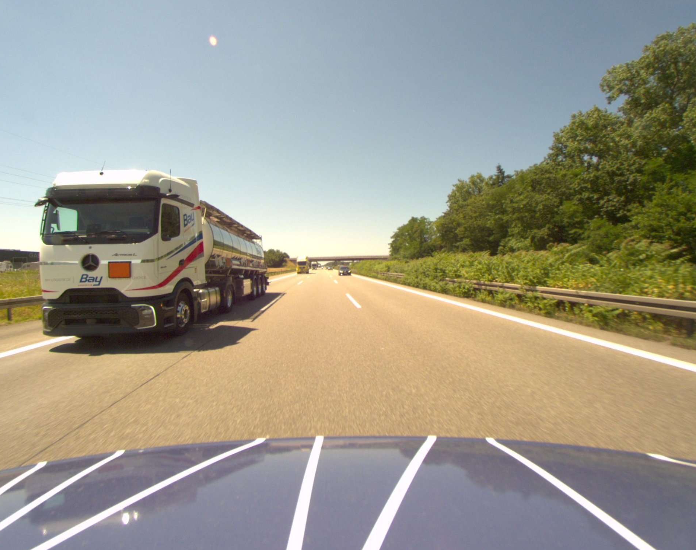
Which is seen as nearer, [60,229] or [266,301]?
[60,229]

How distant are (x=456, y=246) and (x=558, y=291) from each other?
71195mm

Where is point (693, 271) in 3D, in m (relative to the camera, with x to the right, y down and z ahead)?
(7.30, -0.09, 7.78)

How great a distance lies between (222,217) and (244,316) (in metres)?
3.76

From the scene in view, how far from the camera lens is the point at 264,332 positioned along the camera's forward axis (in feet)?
27.7

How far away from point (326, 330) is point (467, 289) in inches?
321

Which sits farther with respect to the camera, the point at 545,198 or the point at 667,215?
the point at 545,198

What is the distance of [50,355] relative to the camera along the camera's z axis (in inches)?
244

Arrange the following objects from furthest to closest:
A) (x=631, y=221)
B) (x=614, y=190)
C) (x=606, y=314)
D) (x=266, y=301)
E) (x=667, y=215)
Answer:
(x=614, y=190) > (x=631, y=221) > (x=667, y=215) > (x=266, y=301) > (x=606, y=314)

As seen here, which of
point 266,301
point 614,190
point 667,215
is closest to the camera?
point 266,301

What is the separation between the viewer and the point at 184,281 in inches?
296

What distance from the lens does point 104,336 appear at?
19.9 feet

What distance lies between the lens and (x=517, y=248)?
188ft

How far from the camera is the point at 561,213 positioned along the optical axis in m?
45.8

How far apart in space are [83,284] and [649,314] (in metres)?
11.0

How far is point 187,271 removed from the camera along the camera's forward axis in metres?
7.72

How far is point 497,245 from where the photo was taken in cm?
6453

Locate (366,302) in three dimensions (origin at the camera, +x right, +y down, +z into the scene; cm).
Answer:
(69, 119, 1431)

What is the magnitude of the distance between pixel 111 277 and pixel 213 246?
166 inches

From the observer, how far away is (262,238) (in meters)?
19.6

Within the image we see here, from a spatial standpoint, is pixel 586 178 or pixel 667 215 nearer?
pixel 667 215

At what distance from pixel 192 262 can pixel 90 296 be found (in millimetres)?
2314

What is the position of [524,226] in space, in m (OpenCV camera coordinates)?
(24.56, -6.89, 49.34)
